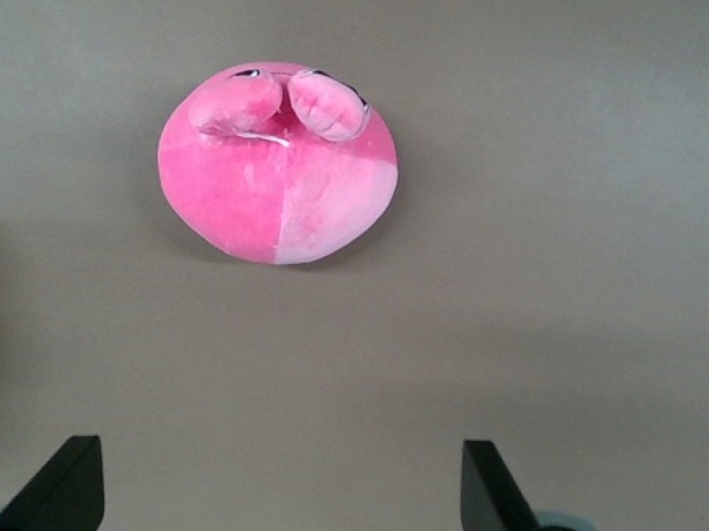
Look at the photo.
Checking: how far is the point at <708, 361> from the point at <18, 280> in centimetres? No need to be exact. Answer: 67 cm.
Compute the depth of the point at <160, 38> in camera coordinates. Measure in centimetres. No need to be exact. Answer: 53 cm.
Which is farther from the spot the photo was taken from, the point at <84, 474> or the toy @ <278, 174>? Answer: The toy @ <278, 174>.
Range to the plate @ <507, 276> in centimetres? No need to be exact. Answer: No plate visible.
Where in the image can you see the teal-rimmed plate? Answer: Not in the image.
